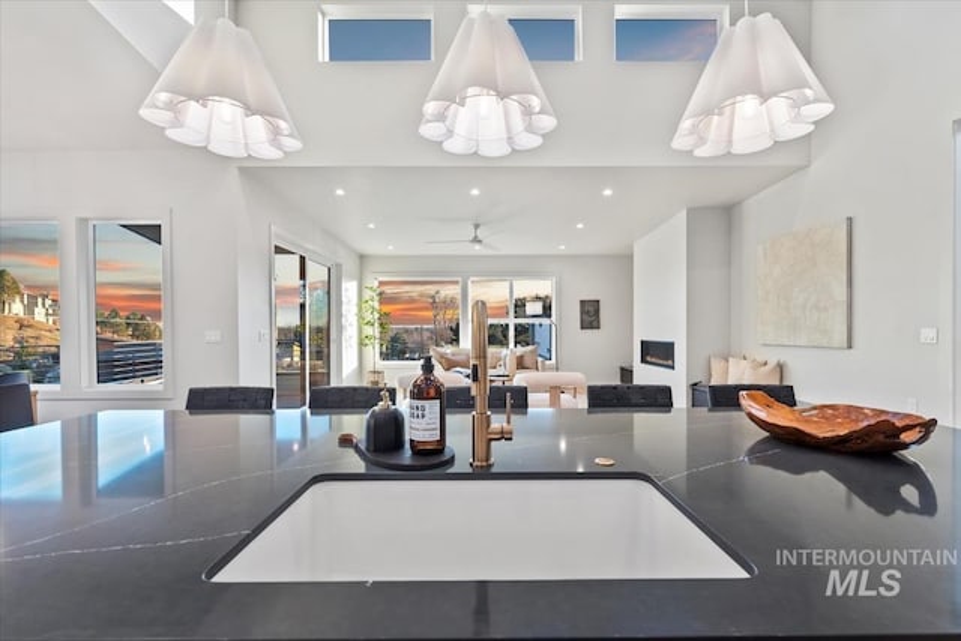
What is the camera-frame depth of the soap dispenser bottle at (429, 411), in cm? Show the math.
Opposite edges: (427, 356), (426, 455)
Actual span across the line of sight: about 24.5 cm
Apparent span = sqrt((427 - 426)^2 + (455 - 356)^2) = 99 px
Focal length: about 440 px
Depth = focal length * actual span / apparent span = 440 * 24.5 / 99 = 108.9 cm
